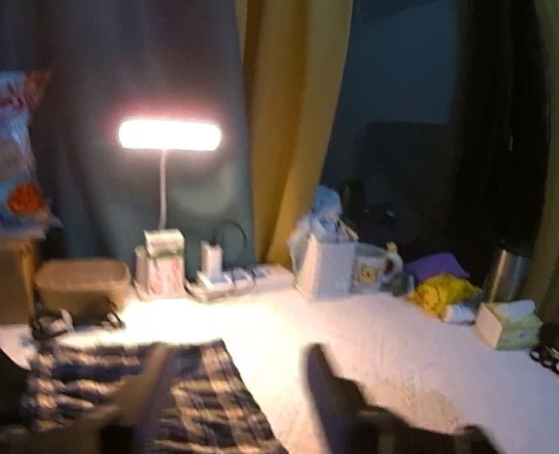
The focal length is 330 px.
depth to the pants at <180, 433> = 23.8 cm
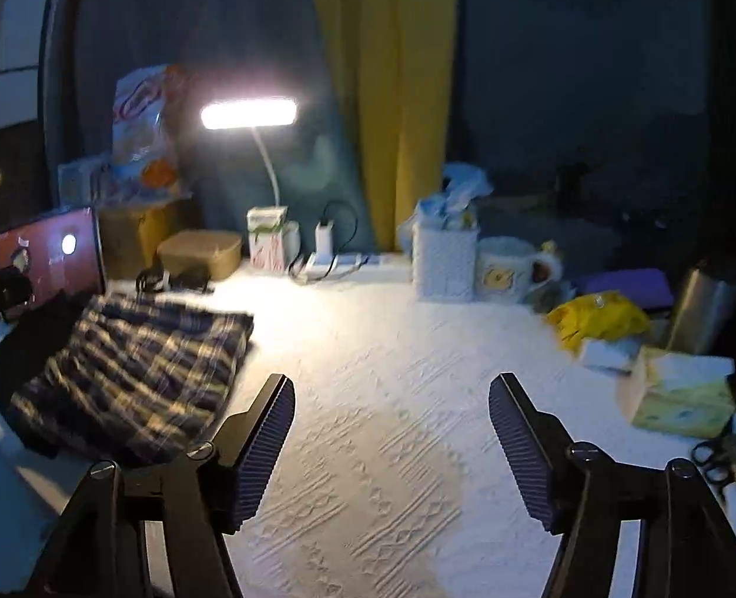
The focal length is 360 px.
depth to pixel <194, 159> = 63.6 cm
